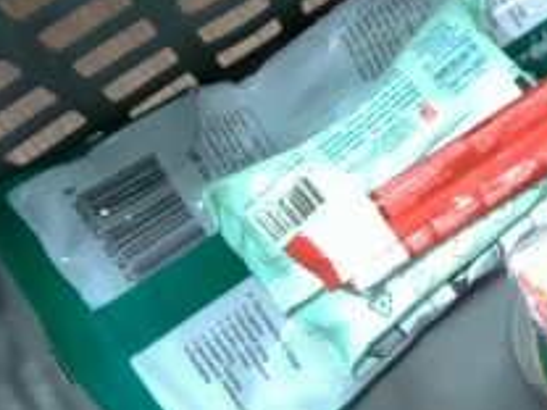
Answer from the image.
Q: the depth at pixel x=9, y=364? Round it. Tell me briefly.
A: Around 0.34 m.
Q: Need depth of pixel x=69, y=127 from the camera. Round it. Tell me briefly.
A: Its depth is about 0.30 m.
Q: Estimate depth: pixel x=482, y=366. Round it. Tell me briefly.
A: Around 0.32 m.
Q: Is the camera more than 0.57 m away from pixel x=38, y=67? (Y/N)
A: N
Q: How far is pixel x=516, y=69 from where the picture was taken? Round it. Tell me briefly.
A: About 0.30 m from the camera.
Q: Could you estimate how far pixel x=511, y=311 is from the camera? Round it. Tell me briefly.
A: I'd say 0.32 m.
Q: Would pixel x=358, y=216 be more than 0.5 m from the camera in this shot? (Y/N)
A: N
Q: Pixel x=69, y=127 and pixel x=9, y=364: distance? Round it. Tell me briefly.
A: ~0.10 m
